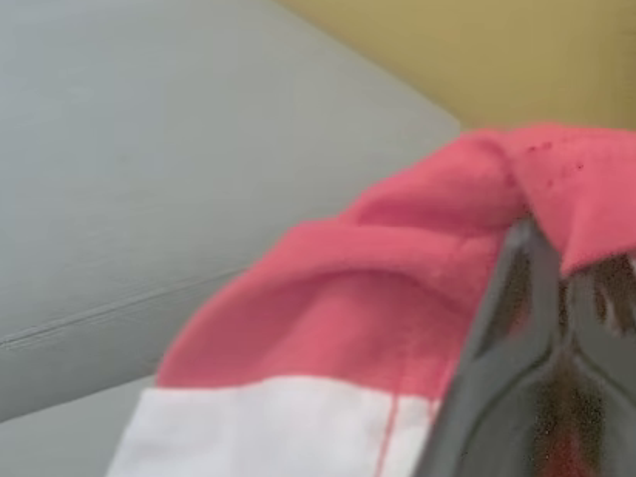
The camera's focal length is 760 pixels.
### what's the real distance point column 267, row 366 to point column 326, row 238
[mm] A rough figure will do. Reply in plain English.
Somewhere around 22 mm.

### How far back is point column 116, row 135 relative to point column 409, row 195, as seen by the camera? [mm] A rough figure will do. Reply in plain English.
By about 668 mm.

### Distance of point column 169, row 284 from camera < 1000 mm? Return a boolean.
true

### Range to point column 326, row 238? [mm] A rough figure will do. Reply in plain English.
114 mm or so.

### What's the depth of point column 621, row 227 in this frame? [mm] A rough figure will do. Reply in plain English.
I'd say 85 mm.

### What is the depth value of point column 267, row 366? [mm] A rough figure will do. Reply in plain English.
Depth: 122 mm.

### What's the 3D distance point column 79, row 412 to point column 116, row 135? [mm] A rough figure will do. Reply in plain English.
Approximately 376 mm.

